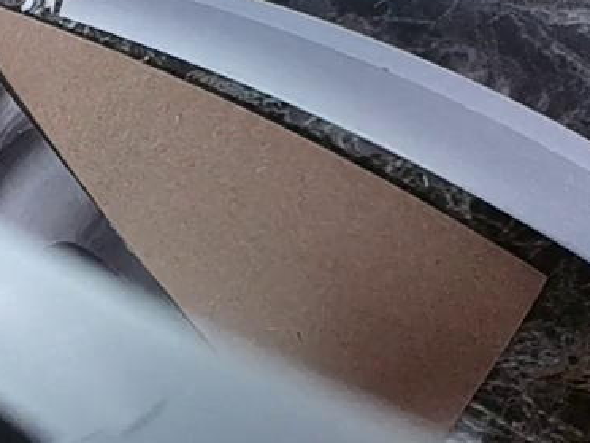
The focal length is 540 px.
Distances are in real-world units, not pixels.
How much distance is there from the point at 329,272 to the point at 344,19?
6.0 centimetres

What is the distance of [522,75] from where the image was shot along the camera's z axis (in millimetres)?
109

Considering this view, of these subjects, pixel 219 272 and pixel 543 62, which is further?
pixel 219 272

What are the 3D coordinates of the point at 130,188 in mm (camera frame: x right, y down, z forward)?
(-47, -10, 151)

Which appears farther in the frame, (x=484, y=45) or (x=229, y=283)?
(x=229, y=283)

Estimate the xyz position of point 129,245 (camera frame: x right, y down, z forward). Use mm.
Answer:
(-48, 7, 152)

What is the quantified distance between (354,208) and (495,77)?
0.044 meters

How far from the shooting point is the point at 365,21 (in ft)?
0.401

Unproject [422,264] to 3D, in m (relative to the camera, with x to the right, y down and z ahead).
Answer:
(0.028, 0.009, 0.119)

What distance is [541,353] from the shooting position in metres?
0.109

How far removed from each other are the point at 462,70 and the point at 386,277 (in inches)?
1.94

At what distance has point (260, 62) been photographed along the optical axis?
0.387 ft

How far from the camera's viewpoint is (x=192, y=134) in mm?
142

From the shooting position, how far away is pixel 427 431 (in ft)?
0.391

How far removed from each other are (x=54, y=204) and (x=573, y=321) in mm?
151

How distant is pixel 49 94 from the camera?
0.165 m

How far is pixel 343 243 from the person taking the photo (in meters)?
0.126

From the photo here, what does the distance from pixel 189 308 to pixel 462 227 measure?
7.5 centimetres

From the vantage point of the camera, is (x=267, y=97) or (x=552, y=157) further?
(x=267, y=97)

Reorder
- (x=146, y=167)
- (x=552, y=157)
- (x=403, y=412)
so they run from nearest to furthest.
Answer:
(x=552, y=157)
(x=403, y=412)
(x=146, y=167)

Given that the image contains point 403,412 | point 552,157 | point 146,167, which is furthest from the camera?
point 146,167

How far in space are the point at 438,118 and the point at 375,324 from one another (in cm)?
4.9

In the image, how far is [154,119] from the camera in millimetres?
147
